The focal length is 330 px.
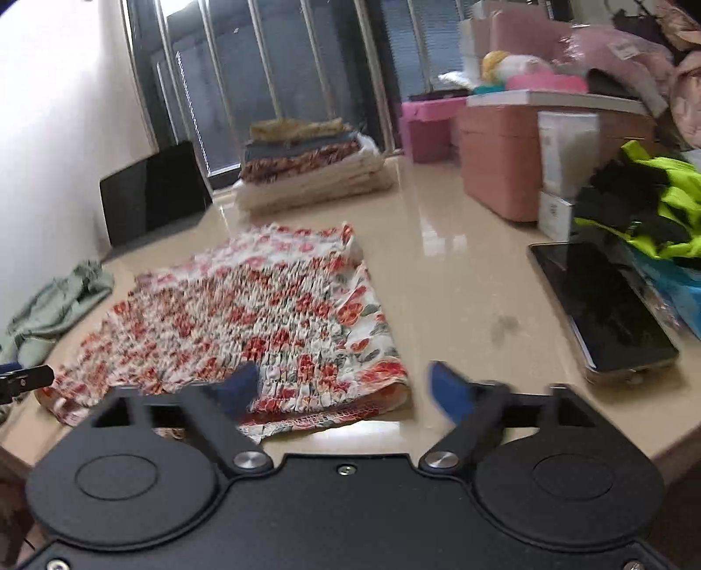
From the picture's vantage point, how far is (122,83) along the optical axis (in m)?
0.70

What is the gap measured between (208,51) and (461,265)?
0.87 m

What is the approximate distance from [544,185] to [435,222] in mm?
137

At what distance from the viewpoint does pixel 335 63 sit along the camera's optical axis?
0.70 meters

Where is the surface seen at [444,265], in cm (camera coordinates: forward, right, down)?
(28.1, 8.6, -1.9)

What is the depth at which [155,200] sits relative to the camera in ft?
2.20

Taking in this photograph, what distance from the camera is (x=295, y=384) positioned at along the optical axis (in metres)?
0.20

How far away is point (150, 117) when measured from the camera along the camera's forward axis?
0.73 metres

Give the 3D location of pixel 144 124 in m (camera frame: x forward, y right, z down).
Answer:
(0.820, -0.663, -0.532)

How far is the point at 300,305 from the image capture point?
27.4cm

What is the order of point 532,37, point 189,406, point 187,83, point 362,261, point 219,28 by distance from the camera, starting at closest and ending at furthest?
point 189,406, point 362,261, point 532,37, point 219,28, point 187,83

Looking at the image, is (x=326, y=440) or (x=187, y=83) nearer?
(x=326, y=440)

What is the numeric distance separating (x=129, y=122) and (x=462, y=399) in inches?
44.70

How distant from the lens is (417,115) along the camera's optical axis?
563 mm

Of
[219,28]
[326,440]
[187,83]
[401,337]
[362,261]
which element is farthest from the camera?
[187,83]

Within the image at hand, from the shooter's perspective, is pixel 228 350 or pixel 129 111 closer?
pixel 228 350

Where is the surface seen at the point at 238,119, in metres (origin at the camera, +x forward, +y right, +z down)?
(0.753, -0.287, -0.447)

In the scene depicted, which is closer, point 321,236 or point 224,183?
point 321,236

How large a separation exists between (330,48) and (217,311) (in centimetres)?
74.3

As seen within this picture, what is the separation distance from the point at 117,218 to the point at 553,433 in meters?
0.89

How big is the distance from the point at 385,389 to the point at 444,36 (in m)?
0.85

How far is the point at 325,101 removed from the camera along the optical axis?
0.71 m

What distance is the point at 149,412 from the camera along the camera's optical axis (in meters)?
0.07
